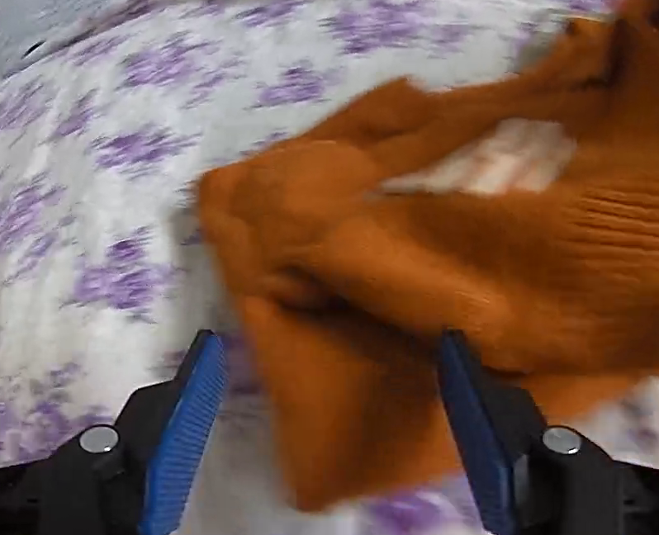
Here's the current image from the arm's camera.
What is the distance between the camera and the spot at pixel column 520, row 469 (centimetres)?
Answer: 7.4cm
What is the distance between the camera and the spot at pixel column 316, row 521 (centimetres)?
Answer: 13.8cm
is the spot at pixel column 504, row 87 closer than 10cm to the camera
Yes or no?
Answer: no
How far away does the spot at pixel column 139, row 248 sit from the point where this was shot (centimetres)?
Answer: 22.9cm
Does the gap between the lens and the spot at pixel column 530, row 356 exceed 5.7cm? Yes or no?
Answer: yes
